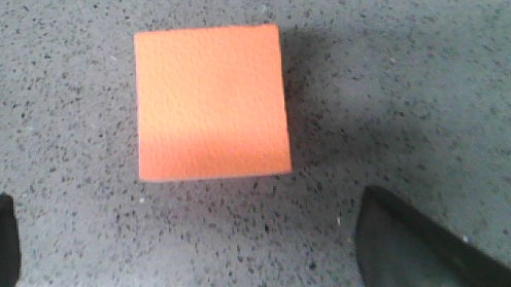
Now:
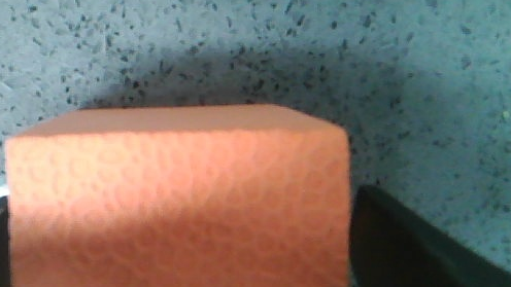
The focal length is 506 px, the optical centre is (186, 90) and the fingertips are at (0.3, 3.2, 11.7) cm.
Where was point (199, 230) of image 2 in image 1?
[216, 68]
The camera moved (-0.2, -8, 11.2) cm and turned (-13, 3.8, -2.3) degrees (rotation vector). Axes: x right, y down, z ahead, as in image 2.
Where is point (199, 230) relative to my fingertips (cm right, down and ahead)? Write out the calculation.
Same point in image 1: (216, 68)
Lens distortion: small
Corrected for the turn = (216, 68) rotated by (13, -3.8, 2.3) degrees = (186, -49)
Parallax in y = -49 - 230 = -279 px
Pixels from centre = -49 - 90 = -139 px
Depth = (focal length · move down - pixels from centre · move ahead) / parallax = (506 · (-8) - (-139) · 11.2) / (-279) = (-4048 - (-1556.8)) / (-279) = -2491.2 / (-279) = 8.9 cm
Right of the camera = (x - centre x) · depth / focal length = (199 - 186) · 8.9 / 506 = 0.2 cm
Down from the camera = (y - centre y) · depth / focal length = (230 - 90) · 8.9 / 506 = 2.5 cm
From the fingertips = (right, down, depth) - fingertips = (0.2, 2.5, 8.9) - (0.3, 3.2, 11.7) = (-0.1, -0.7, -2.8) cm
Would closing now pinch that exact spot? maybe
